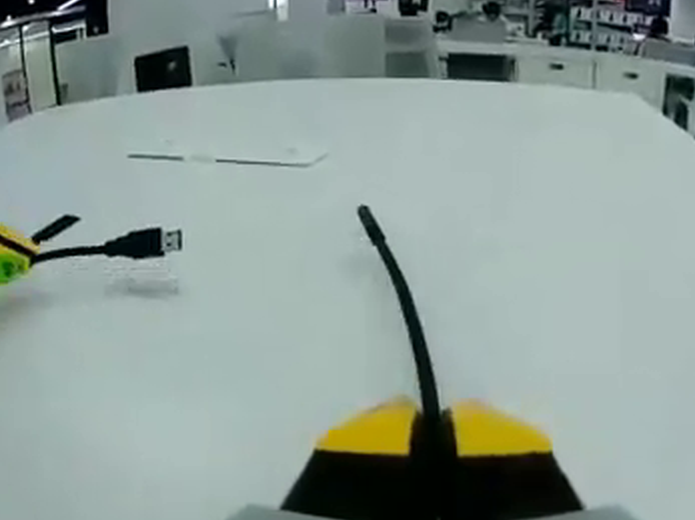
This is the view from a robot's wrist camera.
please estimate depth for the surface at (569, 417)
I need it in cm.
13.7
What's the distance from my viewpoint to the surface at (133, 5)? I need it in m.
2.545
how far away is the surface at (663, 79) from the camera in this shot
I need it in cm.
161.0
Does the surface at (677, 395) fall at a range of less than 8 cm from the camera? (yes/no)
no
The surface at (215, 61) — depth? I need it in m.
2.787
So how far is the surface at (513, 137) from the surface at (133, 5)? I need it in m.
3.353
